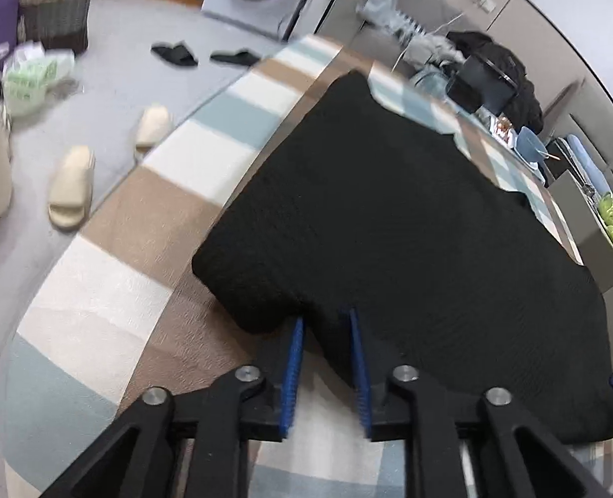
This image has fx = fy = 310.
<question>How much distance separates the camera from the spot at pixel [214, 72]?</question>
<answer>Around 44.0in.</answer>
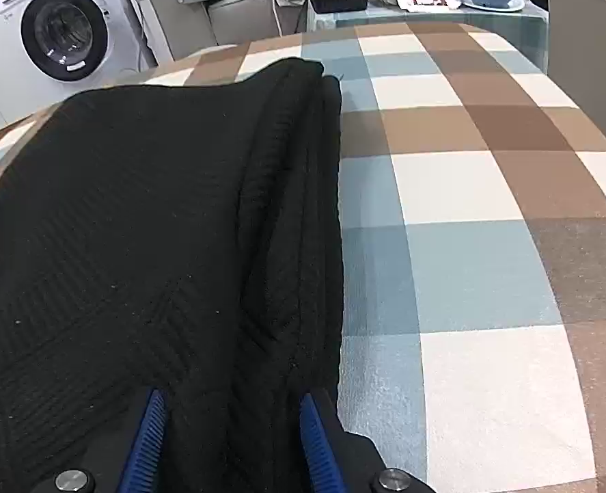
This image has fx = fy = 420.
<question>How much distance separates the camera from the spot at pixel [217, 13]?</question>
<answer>Around 54.9in.</answer>
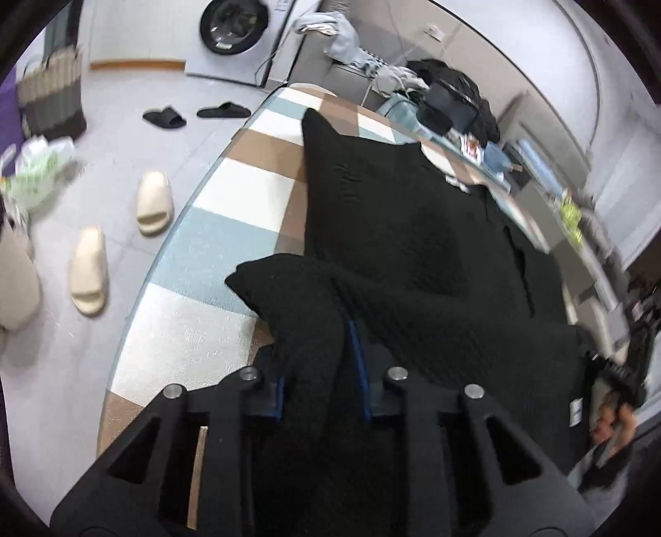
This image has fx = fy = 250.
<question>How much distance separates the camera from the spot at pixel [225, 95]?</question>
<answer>Around 48.1in.</answer>
